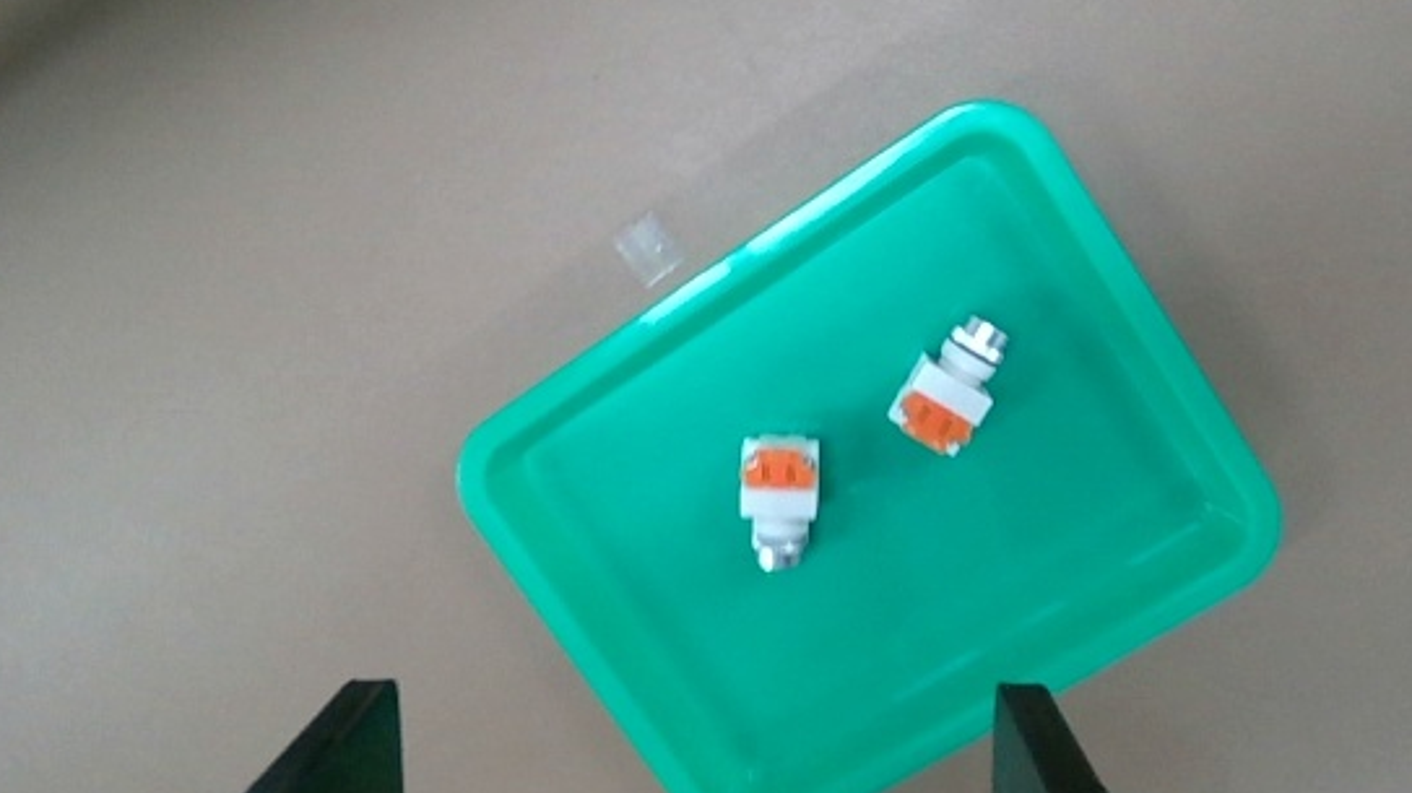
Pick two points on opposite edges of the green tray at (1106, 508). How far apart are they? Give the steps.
Physical size: about 32.5 cm
Edge pixels: (585, 672), (1157, 308)
Size in pixels = sqrt((1157 - 585)^2 + (672 - 308)^2) = 678 px
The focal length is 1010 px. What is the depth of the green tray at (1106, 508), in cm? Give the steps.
Distance = focal length * physical size / size in pixels = 1010 * 32.5 / 678 = 48.4 cm
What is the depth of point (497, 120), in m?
0.49
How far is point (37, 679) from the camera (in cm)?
56.4
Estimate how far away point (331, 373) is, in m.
0.52
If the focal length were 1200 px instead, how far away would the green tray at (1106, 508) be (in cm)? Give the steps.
Distance = focal length * physical size / size in pixels = 1200 * 32.5 / 678 = 57.5 cm
